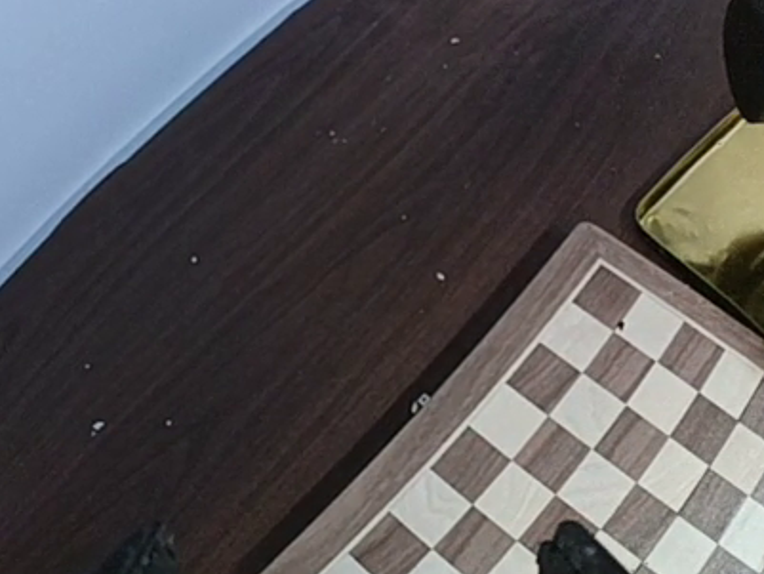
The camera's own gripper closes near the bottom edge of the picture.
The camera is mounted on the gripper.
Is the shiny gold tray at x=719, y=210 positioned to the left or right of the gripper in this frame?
right

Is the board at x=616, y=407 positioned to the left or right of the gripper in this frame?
right

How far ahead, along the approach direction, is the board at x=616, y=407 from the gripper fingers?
roughly 18.3 cm

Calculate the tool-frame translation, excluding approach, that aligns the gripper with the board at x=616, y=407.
right by 13.7 cm; down by 12.9 cm

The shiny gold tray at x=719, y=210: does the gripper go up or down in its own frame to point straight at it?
down

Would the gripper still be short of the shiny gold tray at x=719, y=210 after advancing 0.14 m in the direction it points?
yep

